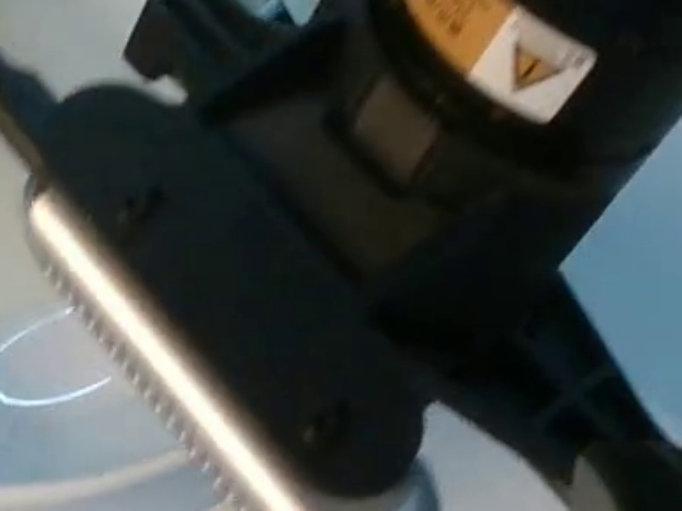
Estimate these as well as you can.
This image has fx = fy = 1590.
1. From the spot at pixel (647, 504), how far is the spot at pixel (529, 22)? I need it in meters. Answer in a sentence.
The Euclidean distance from the spot at pixel (647, 504) to the spot at pixel (529, 22) measures 0.159 m.
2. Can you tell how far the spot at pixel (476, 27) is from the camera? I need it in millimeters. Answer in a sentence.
From the viewpoint of this photo, the spot at pixel (476, 27) is 262 mm away.
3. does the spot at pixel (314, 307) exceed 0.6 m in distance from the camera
No.
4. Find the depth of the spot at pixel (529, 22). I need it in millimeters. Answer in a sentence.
The spot at pixel (529, 22) sits 258 mm from the camera.
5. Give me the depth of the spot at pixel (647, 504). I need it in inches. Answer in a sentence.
From the lens, the spot at pixel (647, 504) is about 4.3 in away.
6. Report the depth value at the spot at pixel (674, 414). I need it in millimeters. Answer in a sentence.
From the viewpoint of this photo, the spot at pixel (674, 414) is 559 mm away.
